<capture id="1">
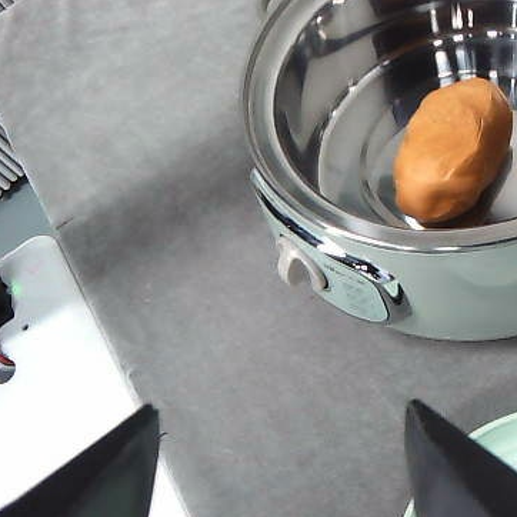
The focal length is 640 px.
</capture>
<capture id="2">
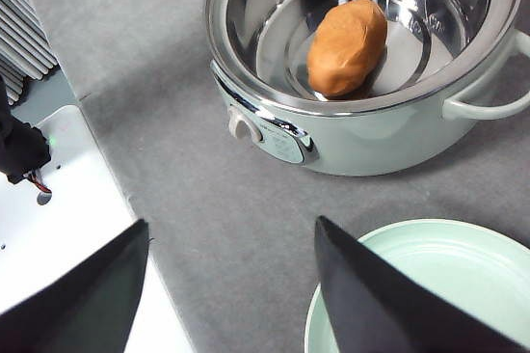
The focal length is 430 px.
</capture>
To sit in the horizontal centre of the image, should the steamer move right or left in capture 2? left
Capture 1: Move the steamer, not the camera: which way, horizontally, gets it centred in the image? left
